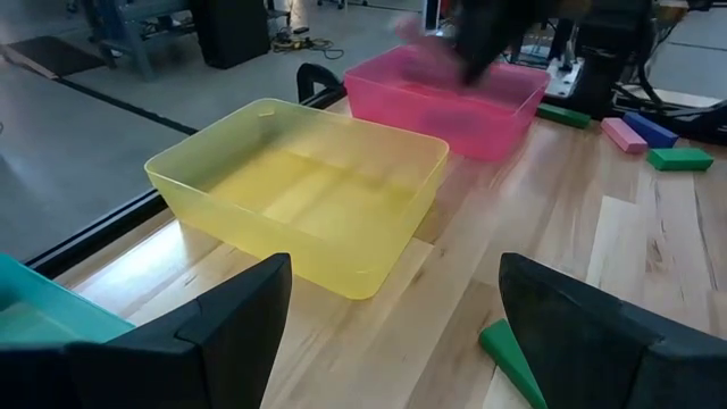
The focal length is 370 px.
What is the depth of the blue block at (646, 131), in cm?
47.1
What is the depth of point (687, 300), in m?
0.305
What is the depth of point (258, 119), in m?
0.470
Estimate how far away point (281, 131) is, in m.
0.481
